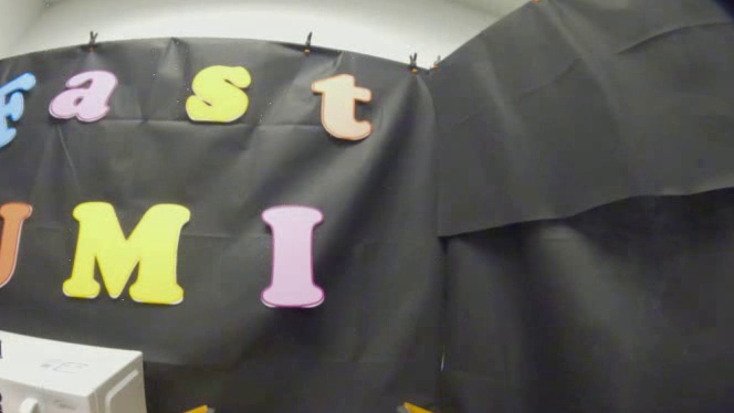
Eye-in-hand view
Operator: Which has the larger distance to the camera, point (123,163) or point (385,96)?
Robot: Point (385,96)
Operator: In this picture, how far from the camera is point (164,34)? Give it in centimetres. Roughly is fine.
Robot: About 96cm
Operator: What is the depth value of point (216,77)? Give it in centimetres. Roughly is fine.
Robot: About 96cm
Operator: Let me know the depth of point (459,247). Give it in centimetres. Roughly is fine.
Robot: About 96cm
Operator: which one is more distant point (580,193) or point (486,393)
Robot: Point (486,393)
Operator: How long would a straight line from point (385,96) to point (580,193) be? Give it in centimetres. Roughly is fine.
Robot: About 73cm
